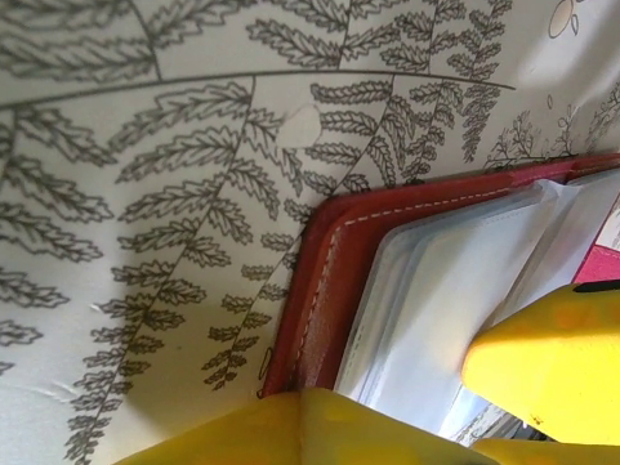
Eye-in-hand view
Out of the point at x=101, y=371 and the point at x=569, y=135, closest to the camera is the point at x=101, y=371.
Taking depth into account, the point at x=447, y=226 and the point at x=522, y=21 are 0.039 metres apart.
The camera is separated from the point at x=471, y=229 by 0.096 metres.
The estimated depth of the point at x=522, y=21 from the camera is 0.089 metres.
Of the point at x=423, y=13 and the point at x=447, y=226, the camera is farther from the point at x=447, y=226.
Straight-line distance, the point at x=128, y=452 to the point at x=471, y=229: 0.070 metres.
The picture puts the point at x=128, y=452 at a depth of 0.071 metres.
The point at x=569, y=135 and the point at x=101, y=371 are 0.129 metres apart.
